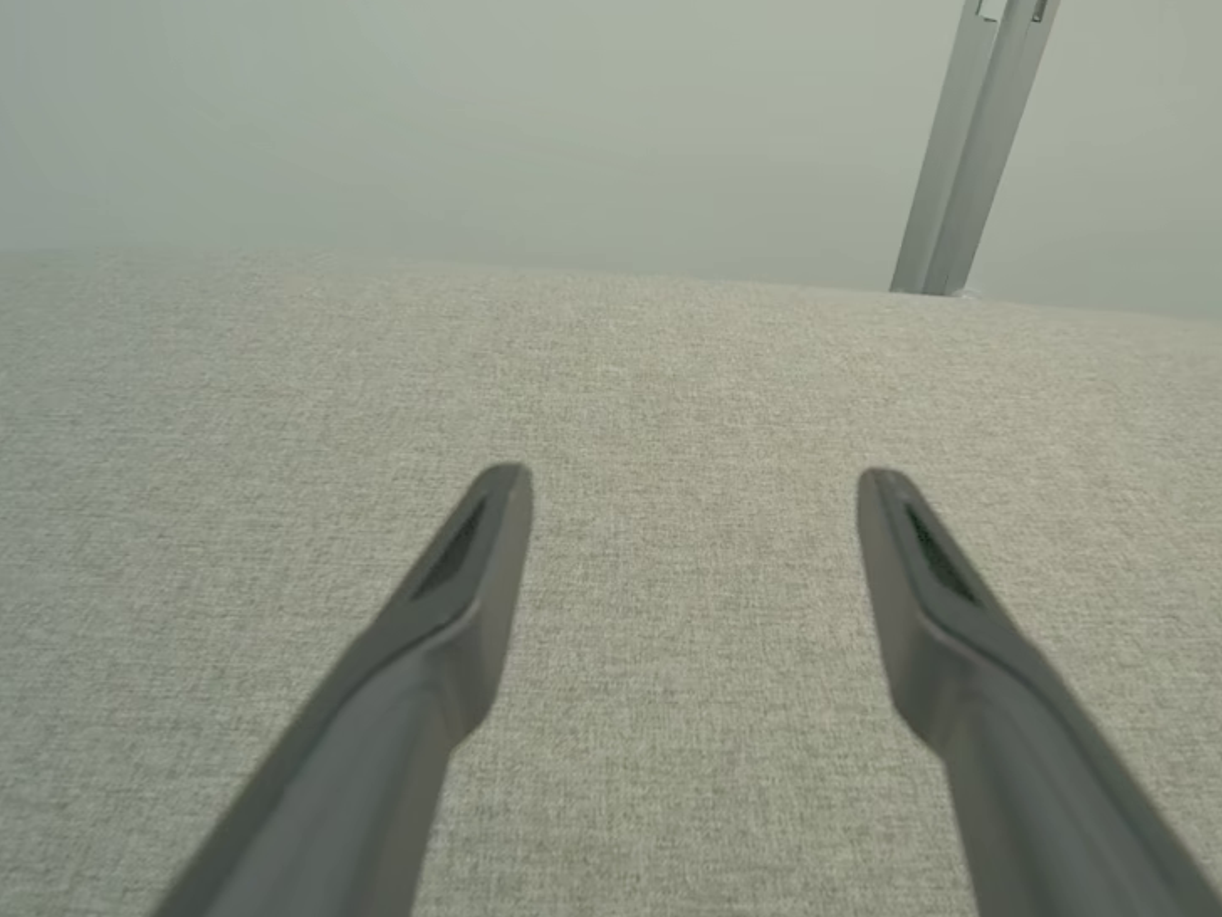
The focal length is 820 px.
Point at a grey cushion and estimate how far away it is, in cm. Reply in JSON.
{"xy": [7, 536], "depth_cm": 22.7}
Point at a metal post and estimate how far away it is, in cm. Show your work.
Location: (984, 99)
Edge pixels: (947, 67), (1028, 90)
Size in the image = √((1028 - 947)² + (90 - 67)²) = 84 px
Physical size ≈ 7.0 cm
Depth = focal length · physical size / size in the image = 820 · 7.0 / 84 = 68.3 cm
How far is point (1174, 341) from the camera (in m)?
0.410
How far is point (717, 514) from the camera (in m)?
0.256
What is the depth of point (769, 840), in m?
0.176
